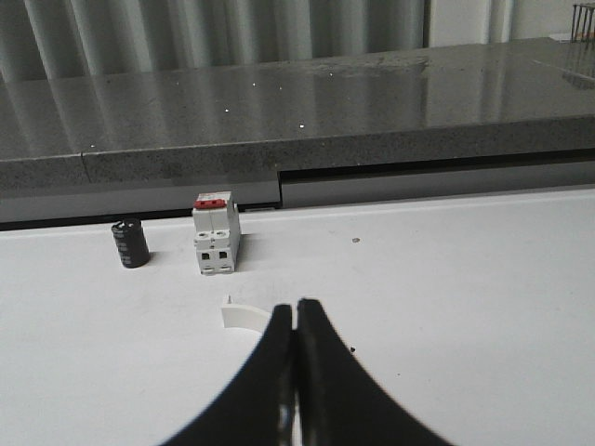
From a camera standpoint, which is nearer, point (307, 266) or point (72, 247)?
point (307, 266)

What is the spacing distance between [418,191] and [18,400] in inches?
18.61

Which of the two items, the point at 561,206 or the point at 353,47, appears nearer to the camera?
the point at 561,206

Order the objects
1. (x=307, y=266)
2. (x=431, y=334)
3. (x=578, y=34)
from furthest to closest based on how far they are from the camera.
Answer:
(x=578, y=34) > (x=307, y=266) > (x=431, y=334)

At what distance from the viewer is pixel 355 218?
557mm

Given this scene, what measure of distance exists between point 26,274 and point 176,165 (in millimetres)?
202

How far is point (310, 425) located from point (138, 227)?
0.444 metres

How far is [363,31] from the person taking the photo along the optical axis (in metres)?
0.978

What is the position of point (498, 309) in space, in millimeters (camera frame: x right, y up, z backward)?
(174, -83, -392)

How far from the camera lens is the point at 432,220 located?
0.539 meters

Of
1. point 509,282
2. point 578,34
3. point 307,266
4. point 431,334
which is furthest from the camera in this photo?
point 578,34

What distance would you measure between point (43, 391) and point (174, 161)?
0.940ft

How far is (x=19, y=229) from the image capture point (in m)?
0.615

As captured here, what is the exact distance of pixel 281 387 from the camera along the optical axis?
78 millimetres

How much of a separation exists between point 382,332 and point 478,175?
0.295 m

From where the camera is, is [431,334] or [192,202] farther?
[192,202]

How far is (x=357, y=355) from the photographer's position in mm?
358

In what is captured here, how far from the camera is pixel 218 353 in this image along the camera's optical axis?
0.374m

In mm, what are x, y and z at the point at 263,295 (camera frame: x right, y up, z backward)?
(-29, -80, -438)

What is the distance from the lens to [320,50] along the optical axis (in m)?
1.010

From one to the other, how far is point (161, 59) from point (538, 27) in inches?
33.47

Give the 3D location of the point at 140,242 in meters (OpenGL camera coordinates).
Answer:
(-0.165, -0.033, -0.495)

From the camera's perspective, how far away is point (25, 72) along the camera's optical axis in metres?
1.041
